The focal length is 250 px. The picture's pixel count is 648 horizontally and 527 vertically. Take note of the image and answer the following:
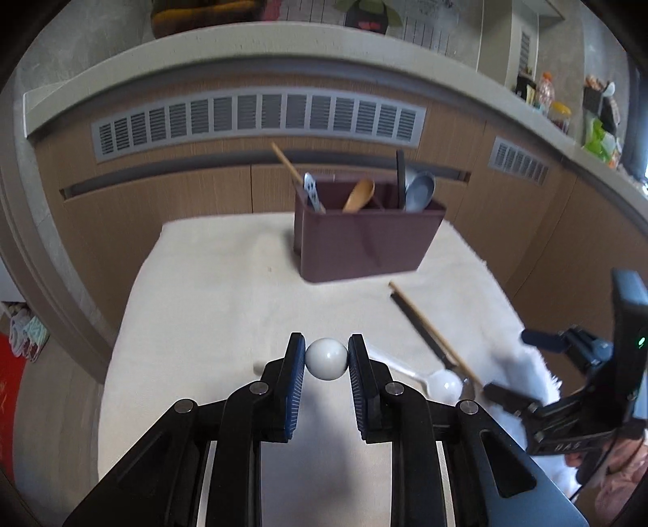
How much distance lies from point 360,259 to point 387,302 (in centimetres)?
6.2

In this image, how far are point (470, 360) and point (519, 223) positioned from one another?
0.57 metres

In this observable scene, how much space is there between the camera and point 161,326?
232 mm

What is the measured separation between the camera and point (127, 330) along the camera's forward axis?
22.0cm

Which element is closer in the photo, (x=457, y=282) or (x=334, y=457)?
(x=334, y=457)

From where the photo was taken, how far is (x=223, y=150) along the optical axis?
33.5 cm

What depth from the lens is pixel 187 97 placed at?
0.26 metres

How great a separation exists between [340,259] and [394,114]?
0.885 feet

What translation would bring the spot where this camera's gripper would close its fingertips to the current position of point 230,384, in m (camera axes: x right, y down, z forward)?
(-0.086, 0.066, 0.070)

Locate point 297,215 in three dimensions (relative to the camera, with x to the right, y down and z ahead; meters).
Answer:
(-0.033, -0.072, 0.297)

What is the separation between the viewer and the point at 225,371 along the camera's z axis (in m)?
0.21

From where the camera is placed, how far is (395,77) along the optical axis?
294 millimetres

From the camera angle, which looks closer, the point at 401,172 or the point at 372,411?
the point at 372,411

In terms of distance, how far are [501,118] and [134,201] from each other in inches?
29.37

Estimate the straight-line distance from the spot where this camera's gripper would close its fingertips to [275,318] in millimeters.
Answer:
143

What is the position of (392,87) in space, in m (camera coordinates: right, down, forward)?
(0.109, -0.298, 0.307)

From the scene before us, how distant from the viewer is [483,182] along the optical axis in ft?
1.48

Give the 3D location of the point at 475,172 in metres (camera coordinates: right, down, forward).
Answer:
(0.323, -0.217, 0.432)

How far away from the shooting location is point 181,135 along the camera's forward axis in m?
0.30

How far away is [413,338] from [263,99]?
38.1 cm

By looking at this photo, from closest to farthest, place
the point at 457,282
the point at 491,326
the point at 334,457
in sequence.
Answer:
the point at 334,457 → the point at 491,326 → the point at 457,282

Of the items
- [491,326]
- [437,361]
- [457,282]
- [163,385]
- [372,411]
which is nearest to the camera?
[372,411]

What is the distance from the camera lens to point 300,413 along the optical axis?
19.0 cm

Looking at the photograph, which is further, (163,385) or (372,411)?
(163,385)

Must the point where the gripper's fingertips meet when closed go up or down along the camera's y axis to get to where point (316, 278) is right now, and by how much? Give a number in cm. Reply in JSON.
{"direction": "up", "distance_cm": 3.0}

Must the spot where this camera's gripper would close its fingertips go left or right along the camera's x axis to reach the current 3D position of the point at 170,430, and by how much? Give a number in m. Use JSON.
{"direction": "left", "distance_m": 0.047}

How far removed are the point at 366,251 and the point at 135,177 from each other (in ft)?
1.36
